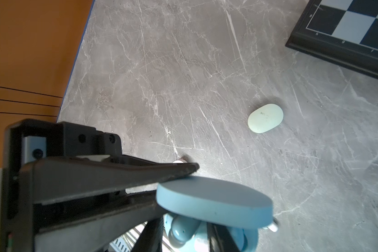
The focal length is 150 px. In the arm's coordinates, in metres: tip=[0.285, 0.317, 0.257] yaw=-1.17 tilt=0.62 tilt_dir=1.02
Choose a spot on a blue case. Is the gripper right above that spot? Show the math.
Blue case: at (249, 244)
Spot straight below the gripper: (183, 215)
Offset right in the picture ≈ 0.038 m
Offset up in the picture ≈ -0.014 m
Picture right, in the arm's axes = (cos(yaw), sin(yaw)) = (cos(-1.17), sin(-1.17)) = (0.390, -0.921)
Picture up, in the arm's axes = (-sin(yaw), cos(yaw)) = (0.921, 0.390)
Move = offset right × picture right + offset up × picture up = 0.038 × (0.390, -0.921) + (-0.014) × (0.921, 0.390) = (0.002, -0.040) m
Goal = tip + move = (0.285, 0.317) + (0.002, -0.040) = (0.287, 0.277) m
Distance to move = √(0.002² + (-0.040)²) = 0.040 m
Lined up (within 0.02 m)? 0.040 ≥ 0.02, so no
